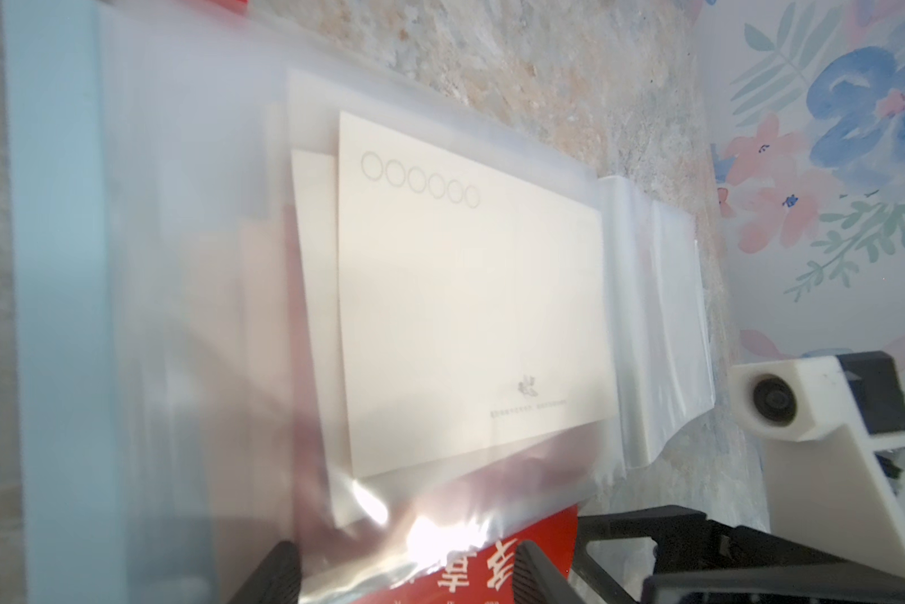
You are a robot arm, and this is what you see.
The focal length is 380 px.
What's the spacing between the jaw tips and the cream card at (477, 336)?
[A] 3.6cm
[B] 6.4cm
[B]
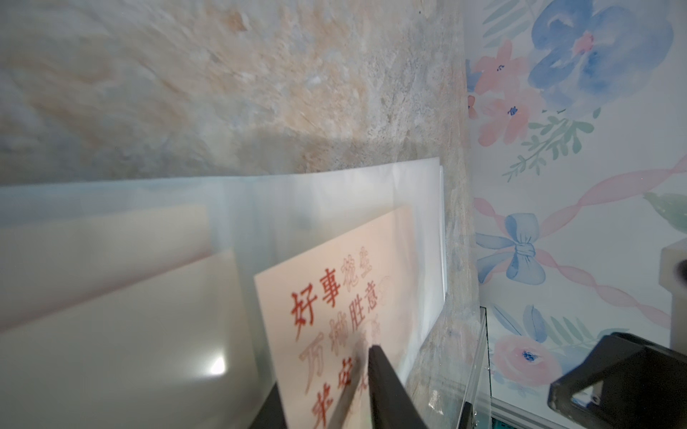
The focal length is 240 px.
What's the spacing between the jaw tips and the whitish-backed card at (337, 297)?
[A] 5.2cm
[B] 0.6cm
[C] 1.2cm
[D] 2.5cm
[D]
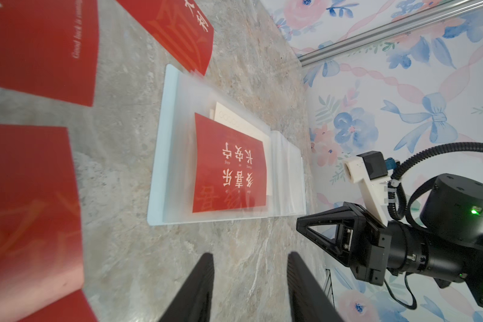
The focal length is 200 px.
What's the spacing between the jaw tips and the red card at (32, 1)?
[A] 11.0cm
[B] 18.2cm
[B]
